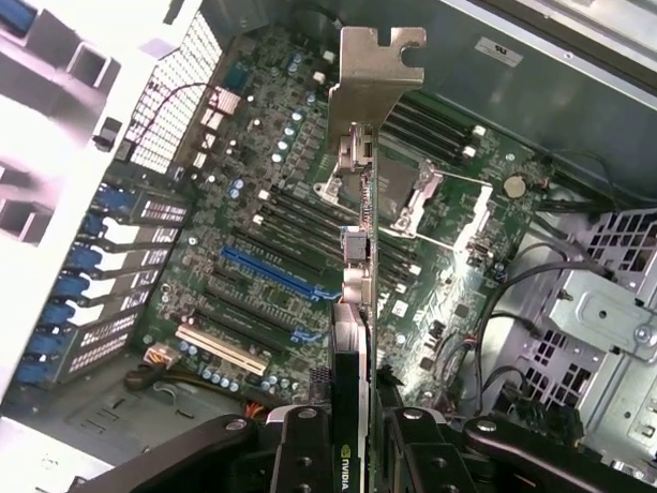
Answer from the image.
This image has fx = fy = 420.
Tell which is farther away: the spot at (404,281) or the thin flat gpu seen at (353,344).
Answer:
the spot at (404,281)
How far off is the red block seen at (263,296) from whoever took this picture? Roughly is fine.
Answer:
not visible
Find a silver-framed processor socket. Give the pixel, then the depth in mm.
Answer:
(420,200), 373 mm
